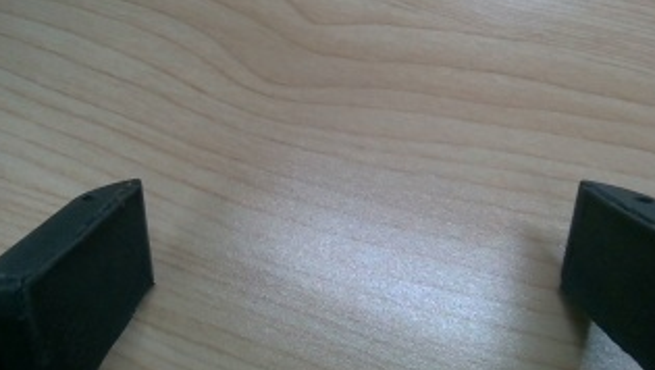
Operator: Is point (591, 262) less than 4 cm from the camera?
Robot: no
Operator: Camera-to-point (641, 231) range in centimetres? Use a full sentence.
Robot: Point (641, 231) is at a depth of 7.0 cm.
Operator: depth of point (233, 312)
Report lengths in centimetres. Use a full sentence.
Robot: The camera sees point (233, 312) at a depth of 9.4 cm.
